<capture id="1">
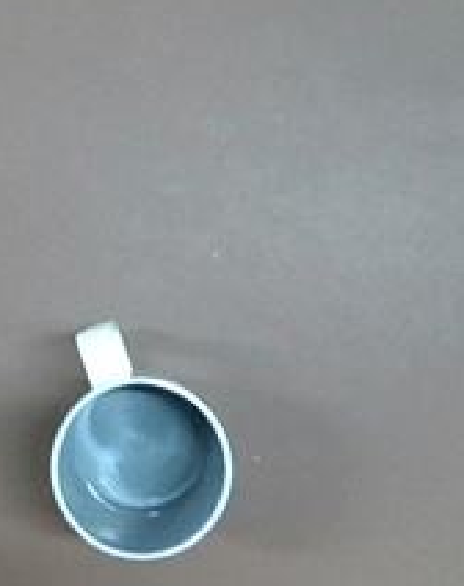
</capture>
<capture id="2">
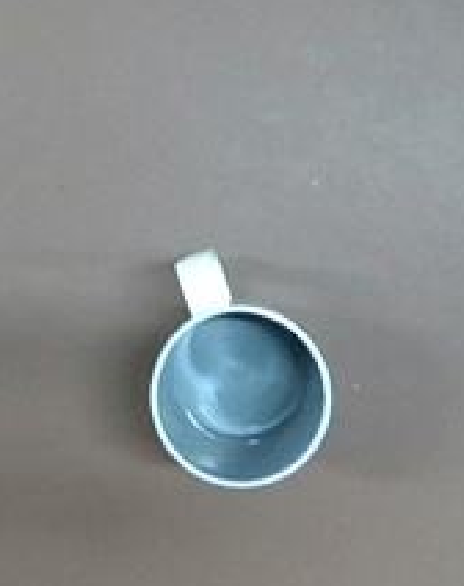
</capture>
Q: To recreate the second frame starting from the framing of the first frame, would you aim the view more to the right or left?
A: Left.
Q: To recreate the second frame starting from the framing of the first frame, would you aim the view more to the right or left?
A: Left.
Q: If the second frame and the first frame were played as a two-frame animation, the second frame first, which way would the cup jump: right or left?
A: Left.
